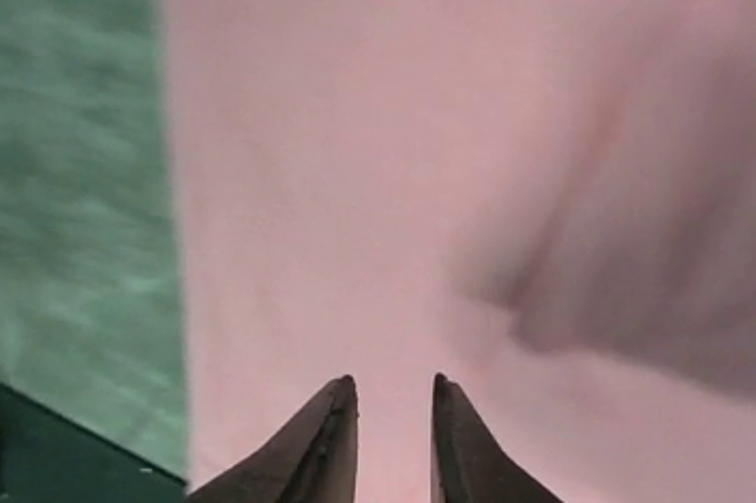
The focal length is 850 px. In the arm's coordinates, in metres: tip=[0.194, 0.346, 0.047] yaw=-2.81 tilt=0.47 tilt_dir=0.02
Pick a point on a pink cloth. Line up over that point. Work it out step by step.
Pink cloth: pixel (649, 110)
Going straight down, the gripper lands at: (466, 290)
Offset right in the image ≈ 0.029 m
Offset up in the image ≈ 0.048 m
Image right, in the arm's axes = (cos(yaw), sin(yaw)) = (cos(-2.81), sin(-2.81)) = (-0.946, -0.326)
Image up, in the arm's axes = (-sin(yaw), cos(yaw)) = (0.326, -0.946)
Move = offset right × image right + offset up × image up = 0.029 × (-0.946, -0.326) + 0.048 × (0.326, -0.946) = (-0.012, -0.055) m
Goal = tip + move = (0.194, 0.346) + (-0.012, -0.055) = (0.182, 0.291) m
Length of the move = √((-0.012)² + (-0.055)²) = 0.056 m
Lined up before moving (within 0.02 m)? 0.056 ≥ 0.02, so no
